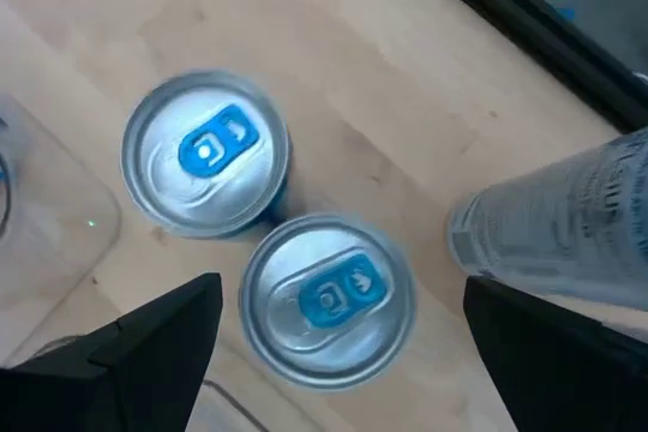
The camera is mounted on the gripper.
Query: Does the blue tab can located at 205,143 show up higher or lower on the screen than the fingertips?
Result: higher
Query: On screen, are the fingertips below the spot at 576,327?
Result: nope
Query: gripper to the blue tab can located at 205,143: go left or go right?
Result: left
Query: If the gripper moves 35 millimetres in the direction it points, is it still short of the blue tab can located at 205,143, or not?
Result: nope
